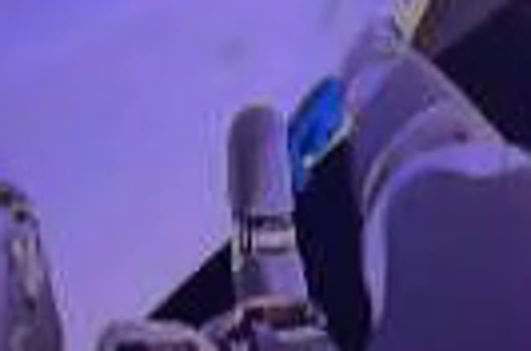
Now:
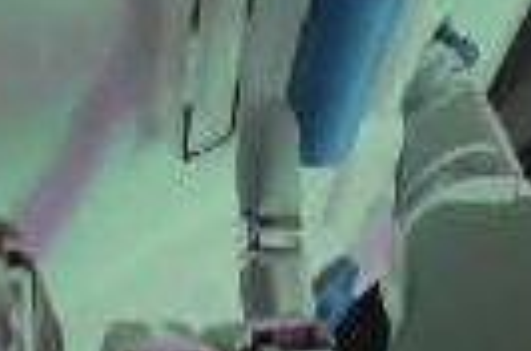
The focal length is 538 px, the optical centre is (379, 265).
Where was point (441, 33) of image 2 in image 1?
out of view
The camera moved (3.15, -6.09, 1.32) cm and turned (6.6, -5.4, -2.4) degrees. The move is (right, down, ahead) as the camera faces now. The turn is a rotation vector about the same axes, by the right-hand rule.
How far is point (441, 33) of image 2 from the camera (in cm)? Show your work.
In image 1: out of view, so can't triangulate
Depth: about 24.2 cm
